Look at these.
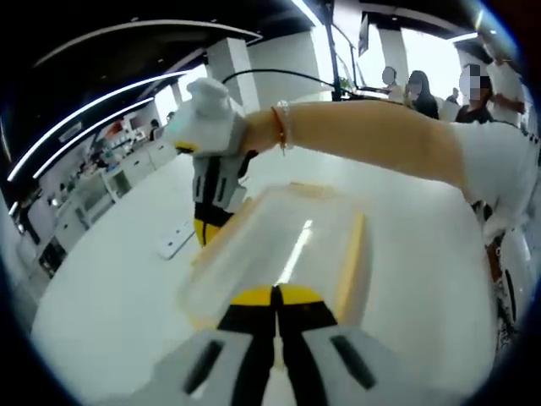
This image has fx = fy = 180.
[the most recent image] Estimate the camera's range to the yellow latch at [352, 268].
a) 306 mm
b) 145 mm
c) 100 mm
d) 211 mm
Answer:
d
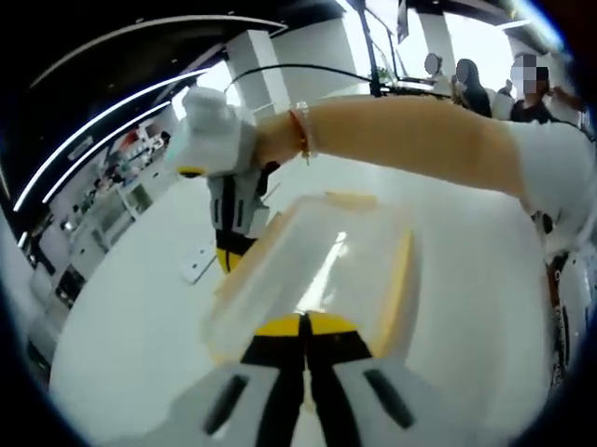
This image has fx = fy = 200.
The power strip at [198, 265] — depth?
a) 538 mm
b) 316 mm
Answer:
b
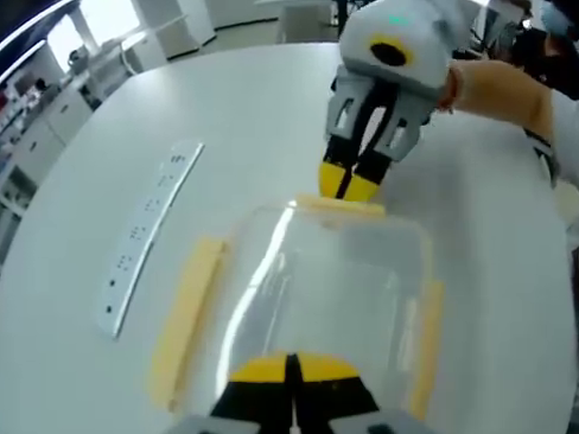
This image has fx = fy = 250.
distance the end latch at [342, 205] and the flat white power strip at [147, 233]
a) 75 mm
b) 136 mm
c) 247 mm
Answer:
c
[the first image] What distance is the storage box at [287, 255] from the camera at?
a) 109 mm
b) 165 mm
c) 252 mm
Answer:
c
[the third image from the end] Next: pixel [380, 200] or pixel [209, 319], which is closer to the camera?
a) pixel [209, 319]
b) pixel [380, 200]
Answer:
a
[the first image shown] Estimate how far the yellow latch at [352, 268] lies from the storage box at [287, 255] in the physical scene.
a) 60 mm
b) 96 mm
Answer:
b
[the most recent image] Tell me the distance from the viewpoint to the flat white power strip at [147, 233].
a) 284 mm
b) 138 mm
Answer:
a
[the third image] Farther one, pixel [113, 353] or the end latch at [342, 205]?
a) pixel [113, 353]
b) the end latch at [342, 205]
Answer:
a
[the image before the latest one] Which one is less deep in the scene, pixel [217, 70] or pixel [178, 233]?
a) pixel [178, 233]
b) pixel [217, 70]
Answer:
a
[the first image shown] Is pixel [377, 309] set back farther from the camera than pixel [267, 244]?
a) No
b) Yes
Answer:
a
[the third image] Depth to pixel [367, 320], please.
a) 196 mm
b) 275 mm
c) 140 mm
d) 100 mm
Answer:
a
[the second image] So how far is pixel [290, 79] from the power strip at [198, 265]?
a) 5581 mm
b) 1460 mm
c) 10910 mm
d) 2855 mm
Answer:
a
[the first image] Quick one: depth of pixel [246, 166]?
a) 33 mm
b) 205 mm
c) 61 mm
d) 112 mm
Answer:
b
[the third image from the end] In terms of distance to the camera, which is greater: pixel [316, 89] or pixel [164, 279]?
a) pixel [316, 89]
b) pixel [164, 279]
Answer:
a
